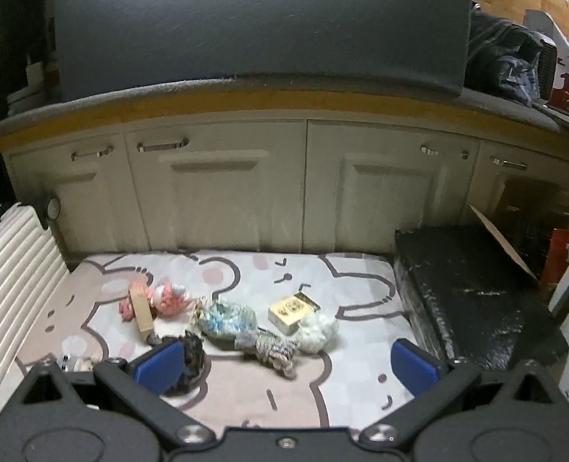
The z-distance from the camera to the spot at (249, 312) is 0.52 metres.
Looking through the camera, the spot at (196, 186) is about 0.63 metres away.
Seen from the camera, the spot at (271, 240) lies at a depth of 0.69 metres.
Of the spot at (230, 218) and the spot at (228, 389), the more distant from the viewpoint is the spot at (230, 218).
